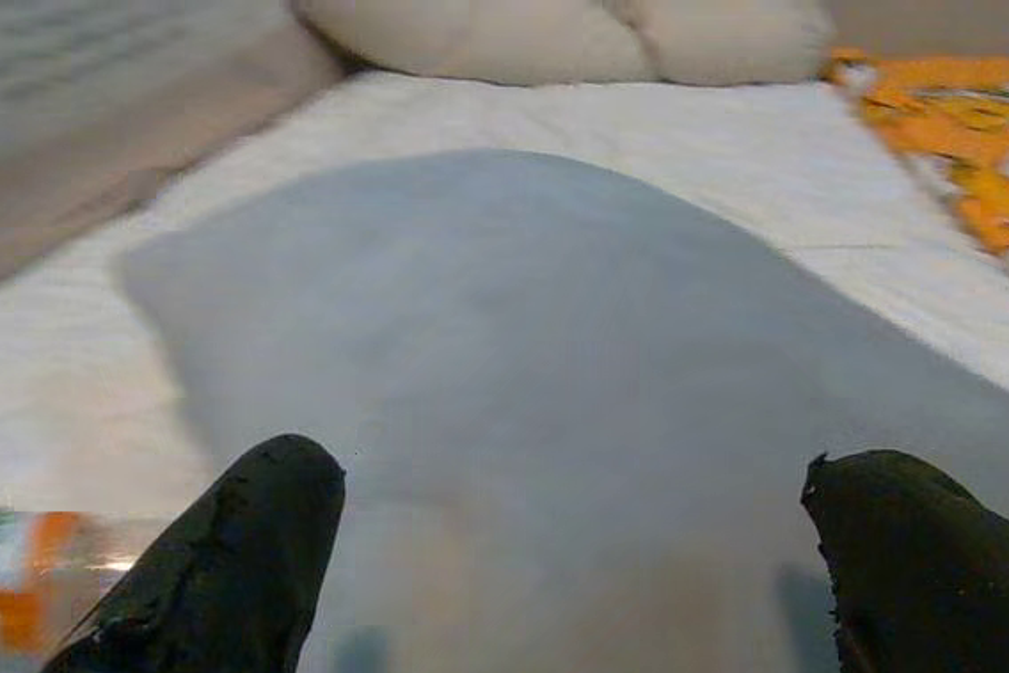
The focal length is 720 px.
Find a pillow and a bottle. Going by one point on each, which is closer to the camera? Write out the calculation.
Pillow: at (706, 43), depth ≈ 94.5 cm
Bottle: at (34, 569), depth ≈ 23.9 cm
Depths: 23.9 < 94.5
Answer: bottle
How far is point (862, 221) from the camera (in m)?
0.61
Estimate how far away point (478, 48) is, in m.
0.95
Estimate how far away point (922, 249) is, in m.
0.56
